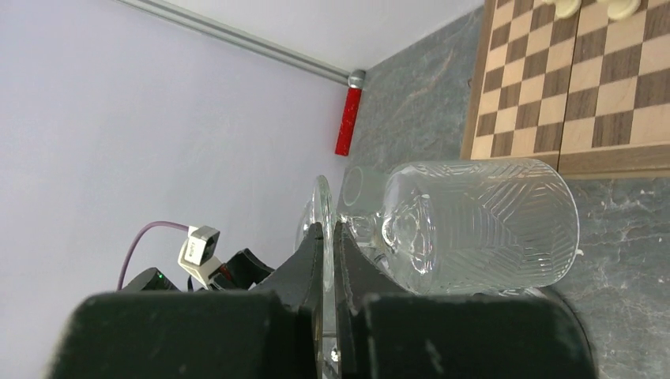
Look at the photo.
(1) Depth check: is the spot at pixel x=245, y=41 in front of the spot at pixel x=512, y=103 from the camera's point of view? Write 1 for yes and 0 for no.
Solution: 0
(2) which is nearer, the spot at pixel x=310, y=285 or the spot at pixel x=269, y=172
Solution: the spot at pixel x=310, y=285
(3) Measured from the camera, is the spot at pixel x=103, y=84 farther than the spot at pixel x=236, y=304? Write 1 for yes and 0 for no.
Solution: 1
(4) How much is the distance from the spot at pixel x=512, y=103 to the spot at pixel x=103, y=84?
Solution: about 80.5 cm
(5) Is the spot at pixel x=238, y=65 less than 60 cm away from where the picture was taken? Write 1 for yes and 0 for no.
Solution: 0
